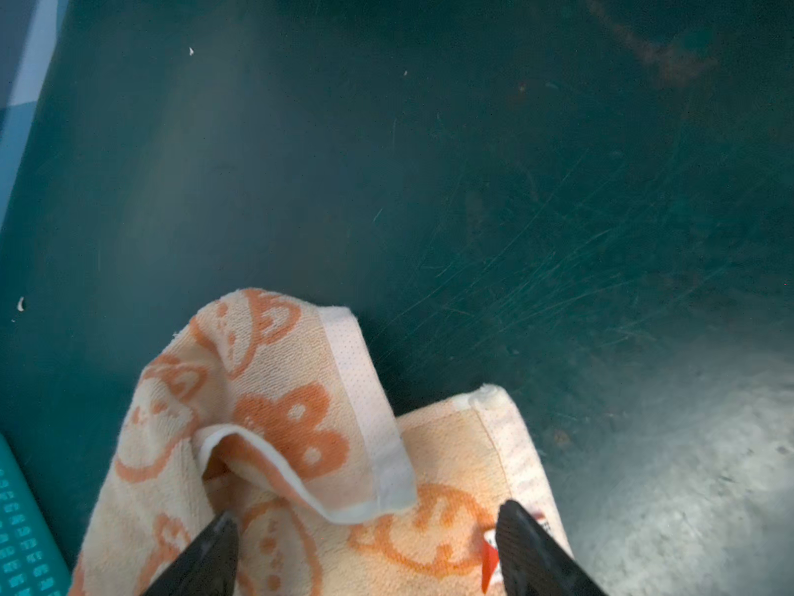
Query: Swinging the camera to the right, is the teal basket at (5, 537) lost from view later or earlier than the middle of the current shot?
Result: earlier
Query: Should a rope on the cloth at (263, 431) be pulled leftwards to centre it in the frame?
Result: no
